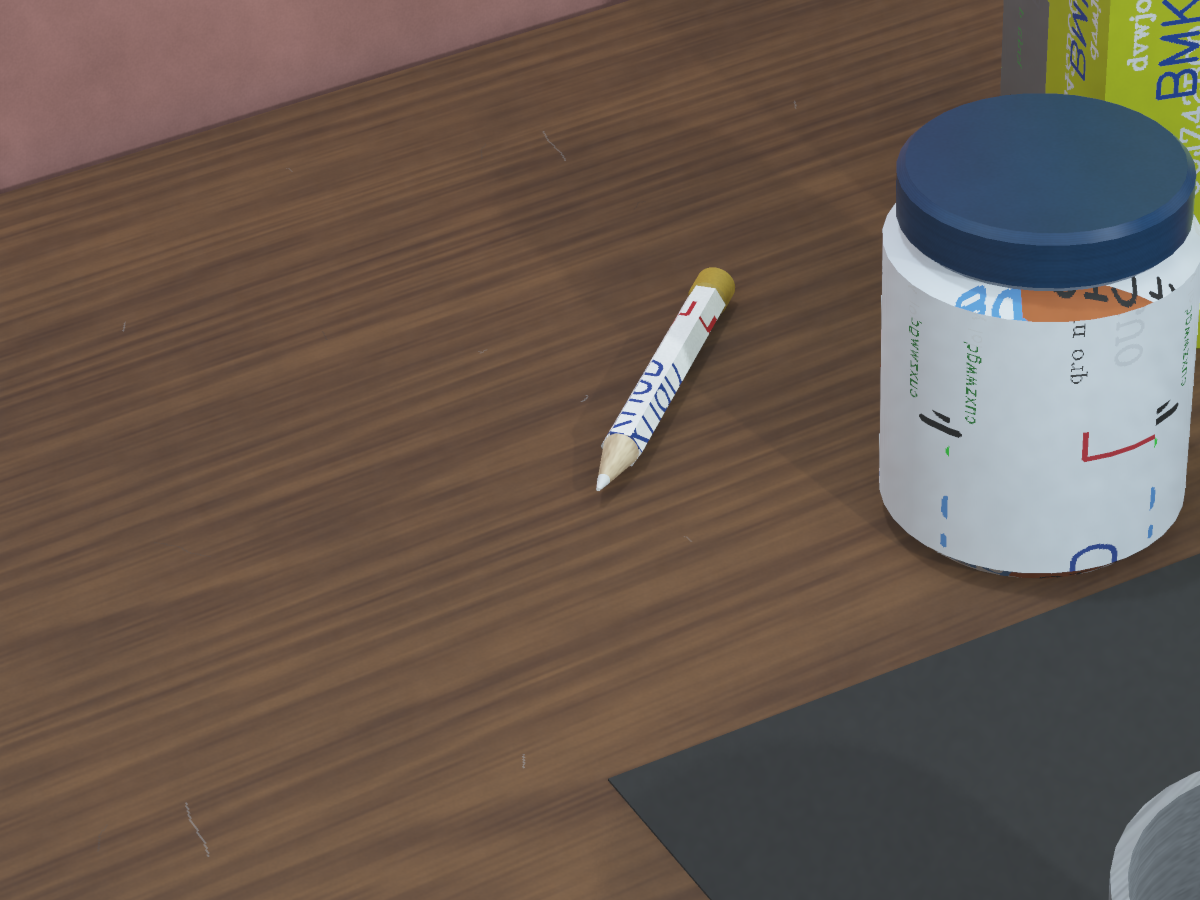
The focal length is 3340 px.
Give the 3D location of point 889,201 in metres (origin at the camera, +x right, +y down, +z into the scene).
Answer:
(0.081, -0.069, 0.933)

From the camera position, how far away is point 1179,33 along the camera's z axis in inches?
31.88

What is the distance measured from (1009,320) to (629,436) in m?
0.121

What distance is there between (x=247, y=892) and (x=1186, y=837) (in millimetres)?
212

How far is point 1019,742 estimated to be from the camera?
0.737 meters

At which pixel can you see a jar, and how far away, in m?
(1038,334), 0.742 m

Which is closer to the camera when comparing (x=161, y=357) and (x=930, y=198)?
(x=930, y=198)

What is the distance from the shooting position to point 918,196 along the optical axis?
749mm

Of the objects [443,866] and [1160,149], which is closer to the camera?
[443,866]

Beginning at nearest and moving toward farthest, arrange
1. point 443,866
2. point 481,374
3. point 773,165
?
point 443,866 < point 481,374 < point 773,165

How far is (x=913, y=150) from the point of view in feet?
2.507

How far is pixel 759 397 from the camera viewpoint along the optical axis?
854 mm

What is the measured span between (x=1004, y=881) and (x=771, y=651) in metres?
0.093

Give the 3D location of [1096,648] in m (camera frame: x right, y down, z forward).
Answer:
(0.113, 0.045, 0.764)

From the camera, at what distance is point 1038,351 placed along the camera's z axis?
2.442 ft

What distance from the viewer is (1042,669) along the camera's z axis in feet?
2.488

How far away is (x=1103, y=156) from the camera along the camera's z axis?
759 millimetres

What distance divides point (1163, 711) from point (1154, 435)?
6.6cm
